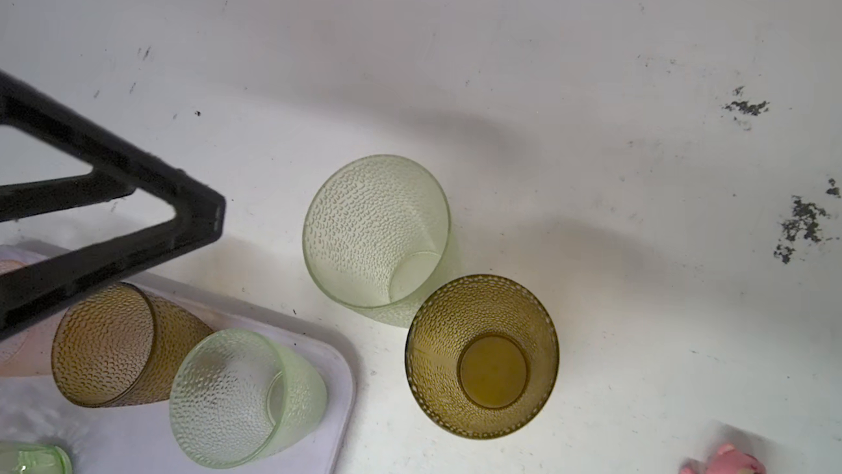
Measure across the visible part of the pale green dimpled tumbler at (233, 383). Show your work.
Actual size ≈ 7.8 cm
Endpoints: (206, 338), (275, 452)
Size in the image = √((275 - 206)² + (452 - 338)²) = 133 px
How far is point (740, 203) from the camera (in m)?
0.31
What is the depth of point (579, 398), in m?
0.30
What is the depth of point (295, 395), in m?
0.25
